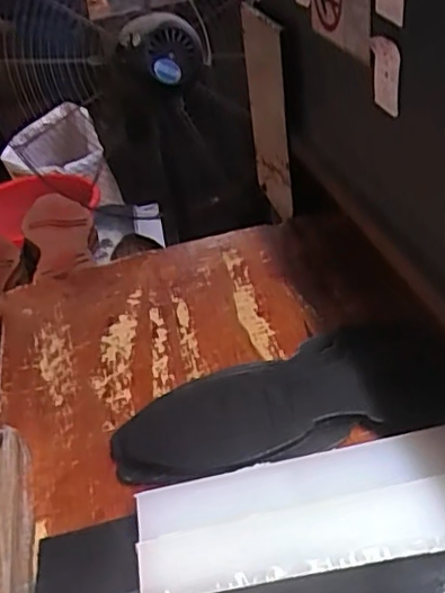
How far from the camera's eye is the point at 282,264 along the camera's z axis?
79.0cm

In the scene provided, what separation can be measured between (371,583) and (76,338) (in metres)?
0.435

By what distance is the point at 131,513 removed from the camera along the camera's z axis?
509mm

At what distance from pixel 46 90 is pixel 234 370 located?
123.0 centimetres

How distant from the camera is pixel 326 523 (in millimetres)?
431

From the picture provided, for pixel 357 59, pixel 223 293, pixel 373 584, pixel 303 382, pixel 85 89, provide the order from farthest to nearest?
pixel 85 89
pixel 223 293
pixel 357 59
pixel 303 382
pixel 373 584

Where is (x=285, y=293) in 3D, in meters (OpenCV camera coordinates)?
(0.070, -0.003, 0.721)

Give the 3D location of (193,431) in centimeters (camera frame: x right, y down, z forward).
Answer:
(-2.5, 11.5, 54.2)

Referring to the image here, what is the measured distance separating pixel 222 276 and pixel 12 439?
0.308m

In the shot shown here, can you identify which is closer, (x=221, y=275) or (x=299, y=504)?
(x=299, y=504)

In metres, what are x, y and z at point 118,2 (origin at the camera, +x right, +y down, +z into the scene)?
(-0.372, -1.054, 2.381)

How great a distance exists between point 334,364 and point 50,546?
0.959ft

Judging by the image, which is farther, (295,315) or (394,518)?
(295,315)

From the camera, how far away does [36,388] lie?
2.159 ft

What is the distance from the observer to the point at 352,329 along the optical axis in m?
0.655

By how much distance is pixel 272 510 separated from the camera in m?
0.453

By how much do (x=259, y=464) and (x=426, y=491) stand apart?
0.423 ft

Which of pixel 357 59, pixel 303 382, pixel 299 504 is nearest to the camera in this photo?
pixel 299 504

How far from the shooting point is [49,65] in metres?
1.486

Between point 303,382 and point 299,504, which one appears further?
point 303,382

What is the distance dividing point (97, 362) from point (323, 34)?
42.1cm

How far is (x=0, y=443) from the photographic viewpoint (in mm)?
578

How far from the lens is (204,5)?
2.477 metres
